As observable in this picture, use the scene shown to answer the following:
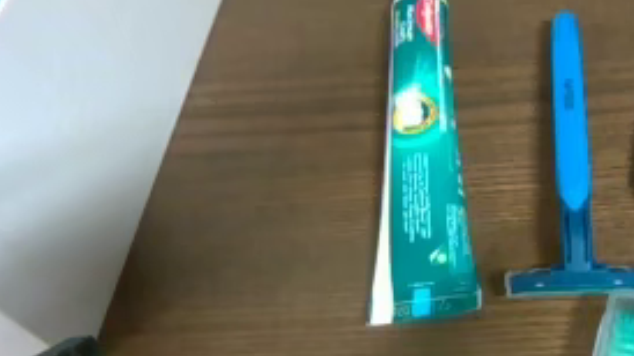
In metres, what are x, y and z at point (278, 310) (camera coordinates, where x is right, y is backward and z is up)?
(-0.010, -0.249, -0.041)

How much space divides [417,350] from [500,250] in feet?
0.13

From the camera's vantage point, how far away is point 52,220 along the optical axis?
24.1cm

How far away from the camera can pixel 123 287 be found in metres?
0.27

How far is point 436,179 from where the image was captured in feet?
0.78

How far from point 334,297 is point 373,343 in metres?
0.02

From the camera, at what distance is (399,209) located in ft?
0.79

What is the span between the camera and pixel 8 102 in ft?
0.72

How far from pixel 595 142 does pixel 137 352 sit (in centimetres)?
16.3

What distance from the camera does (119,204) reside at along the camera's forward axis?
0.889ft

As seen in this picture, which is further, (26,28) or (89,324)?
(89,324)

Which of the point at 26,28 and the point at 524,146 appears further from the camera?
the point at 524,146

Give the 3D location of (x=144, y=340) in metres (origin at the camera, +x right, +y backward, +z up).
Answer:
(-0.052, -0.258, -0.051)

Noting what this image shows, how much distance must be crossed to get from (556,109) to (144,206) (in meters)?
0.15

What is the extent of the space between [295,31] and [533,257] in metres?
0.15

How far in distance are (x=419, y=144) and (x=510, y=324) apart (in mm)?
64

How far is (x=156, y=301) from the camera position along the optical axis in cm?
26.5

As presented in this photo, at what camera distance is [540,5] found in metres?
0.29

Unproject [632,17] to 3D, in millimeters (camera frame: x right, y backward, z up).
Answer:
(122, -272, 62)

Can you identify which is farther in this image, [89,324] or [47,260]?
[89,324]

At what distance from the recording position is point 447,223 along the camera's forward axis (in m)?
0.23
